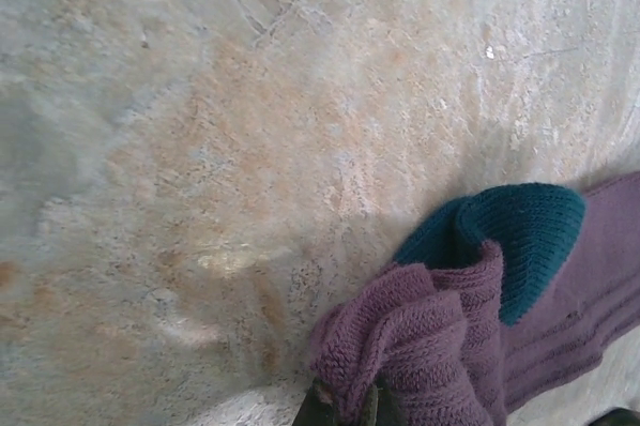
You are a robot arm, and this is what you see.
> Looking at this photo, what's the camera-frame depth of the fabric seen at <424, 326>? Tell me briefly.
Around 9.3 cm.
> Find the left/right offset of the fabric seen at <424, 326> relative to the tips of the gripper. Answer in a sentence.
I'd say 1.7 cm to the right.
